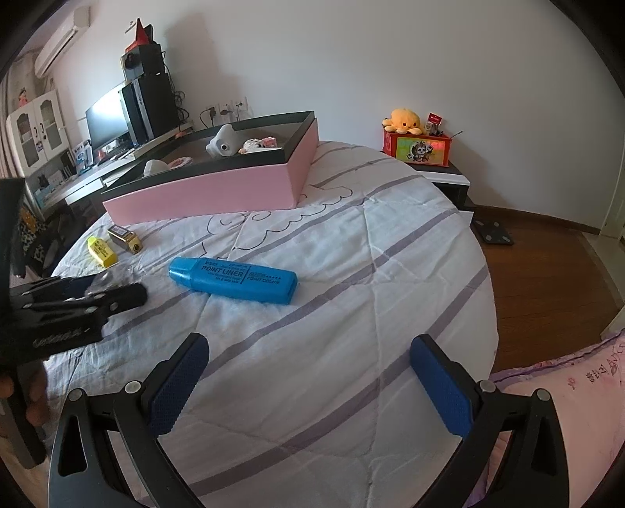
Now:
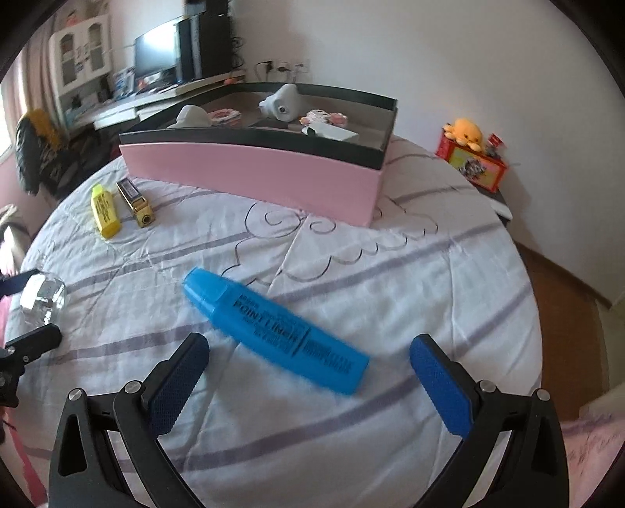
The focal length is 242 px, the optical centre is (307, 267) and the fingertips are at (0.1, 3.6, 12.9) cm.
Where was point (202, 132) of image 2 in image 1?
[165, 175]
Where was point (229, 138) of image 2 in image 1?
[185, 174]
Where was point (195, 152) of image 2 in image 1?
[163, 192]
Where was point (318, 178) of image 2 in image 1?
[249, 184]
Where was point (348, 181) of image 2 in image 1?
[268, 178]
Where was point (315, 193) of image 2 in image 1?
[252, 196]
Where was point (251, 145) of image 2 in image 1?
[201, 174]
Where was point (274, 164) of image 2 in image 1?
[220, 184]
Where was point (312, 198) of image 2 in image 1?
[250, 199]
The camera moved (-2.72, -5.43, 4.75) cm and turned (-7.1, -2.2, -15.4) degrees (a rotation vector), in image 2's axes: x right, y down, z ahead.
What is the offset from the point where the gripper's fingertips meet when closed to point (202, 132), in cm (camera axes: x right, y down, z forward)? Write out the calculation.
In image 1: (165, 175)
Lens distortion: too large to triangulate
Depth ≈ 15.1 cm
Right of the camera ≈ -8.1 cm
Down from the camera ≈ -10.4 cm
From the fingertips = (right, down, depth) − fingertips = (-8.1, -10.4, 15.1) − (0.1, 3.6, 12.9) = (-8.2, -14.0, 2.2) cm
Between the fingers? no
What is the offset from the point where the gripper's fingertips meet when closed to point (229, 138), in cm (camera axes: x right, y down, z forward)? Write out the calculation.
In image 1: (185, 174)
Lens distortion: too large to triangulate
Depth ≈ 14.9 cm
Right of the camera ≈ -5.6 cm
Down from the camera ≈ -9.3 cm
From the fingertips = (right, down, depth) − fingertips = (-5.6, -9.3, 14.9) − (0.1, 3.6, 12.9) = (-5.7, -12.9, 2.0) cm
Between the fingers? no
